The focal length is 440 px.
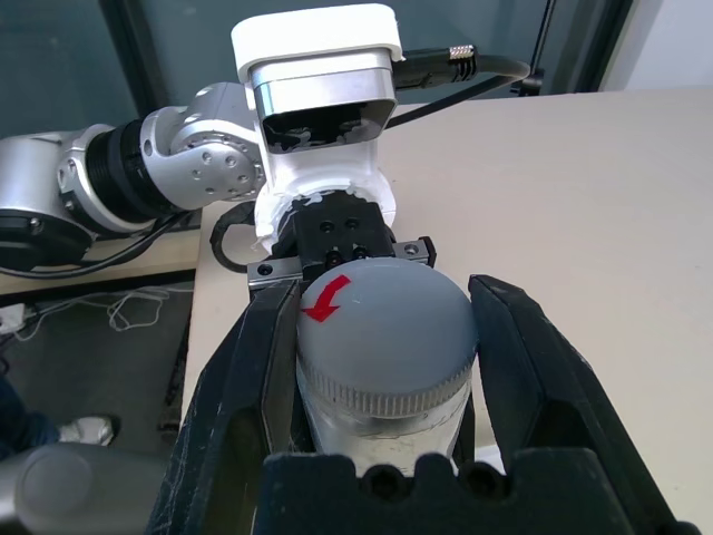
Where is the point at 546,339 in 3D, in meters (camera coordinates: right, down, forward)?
(0.041, 0.015, 0.090)

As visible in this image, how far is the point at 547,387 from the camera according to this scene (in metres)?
0.078

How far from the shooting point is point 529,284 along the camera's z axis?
0.415 metres

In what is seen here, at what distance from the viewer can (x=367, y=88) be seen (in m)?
0.153

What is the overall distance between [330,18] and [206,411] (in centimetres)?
13.3

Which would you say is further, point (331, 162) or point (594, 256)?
point (594, 256)

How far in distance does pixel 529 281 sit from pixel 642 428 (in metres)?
0.152

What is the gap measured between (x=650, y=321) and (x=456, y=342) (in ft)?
1.186

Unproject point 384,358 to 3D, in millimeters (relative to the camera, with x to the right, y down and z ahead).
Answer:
(9, 22, 107)

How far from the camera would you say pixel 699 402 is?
1.064ft

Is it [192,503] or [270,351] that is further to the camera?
[270,351]

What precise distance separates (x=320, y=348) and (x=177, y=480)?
5.0 cm

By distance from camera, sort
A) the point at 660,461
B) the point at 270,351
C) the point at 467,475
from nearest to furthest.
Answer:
1. the point at 467,475
2. the point at 270,351
3. the point at 660,461

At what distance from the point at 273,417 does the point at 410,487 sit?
0.104 ft

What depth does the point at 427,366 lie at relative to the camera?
107mm

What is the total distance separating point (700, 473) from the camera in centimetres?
28.7

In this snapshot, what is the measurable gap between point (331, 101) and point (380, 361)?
9.2 centimetres

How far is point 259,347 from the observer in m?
0.090

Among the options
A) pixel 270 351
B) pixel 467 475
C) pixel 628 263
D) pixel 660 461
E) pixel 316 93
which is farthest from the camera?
pixel 628 263

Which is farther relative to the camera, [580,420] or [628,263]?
[628,263]

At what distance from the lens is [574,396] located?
0.251ft

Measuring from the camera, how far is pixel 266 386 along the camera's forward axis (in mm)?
81

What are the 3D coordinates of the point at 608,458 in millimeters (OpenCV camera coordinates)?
(40, 29, 66)
